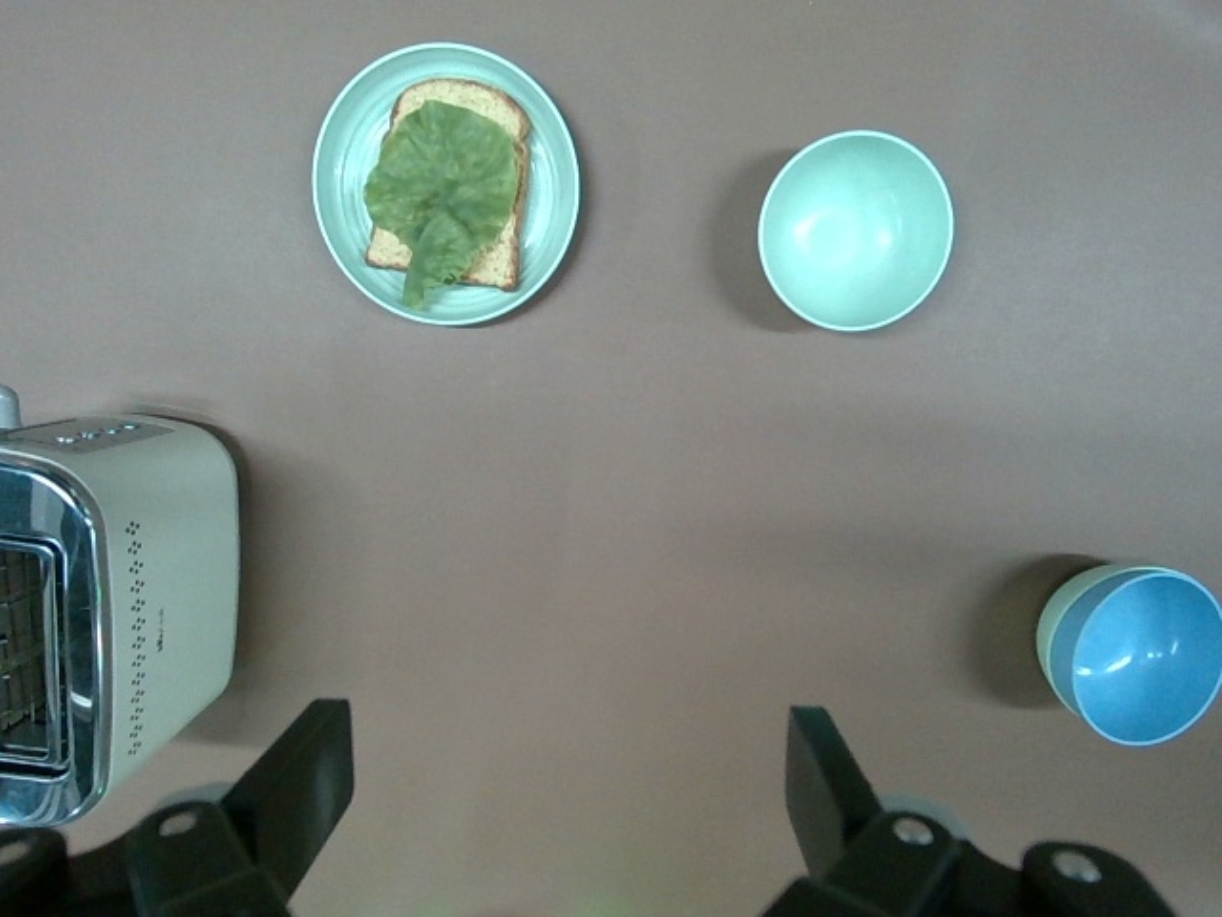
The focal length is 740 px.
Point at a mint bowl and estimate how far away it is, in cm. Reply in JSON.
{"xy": [858, 230], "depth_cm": 55.1}
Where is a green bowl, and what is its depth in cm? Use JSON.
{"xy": [1047, 650], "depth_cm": 57.1}
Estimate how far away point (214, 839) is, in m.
0.10
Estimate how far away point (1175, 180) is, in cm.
54.9
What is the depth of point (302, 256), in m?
0.58
